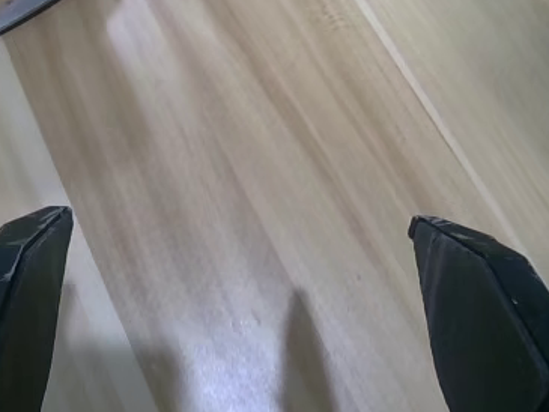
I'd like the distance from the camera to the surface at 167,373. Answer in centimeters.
Its depth is about 18.2 cm.
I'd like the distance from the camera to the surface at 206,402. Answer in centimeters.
Its depth is about 18.1 cm.
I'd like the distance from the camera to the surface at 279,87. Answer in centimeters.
Its depth is about 22.6 cm.
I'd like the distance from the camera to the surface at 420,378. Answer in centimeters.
Its depth is about 19.4 cm.
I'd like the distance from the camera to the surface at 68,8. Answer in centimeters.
Its depth is about 22.4 cm.
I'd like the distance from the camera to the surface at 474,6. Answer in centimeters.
Its depth is about 25.4 cm.
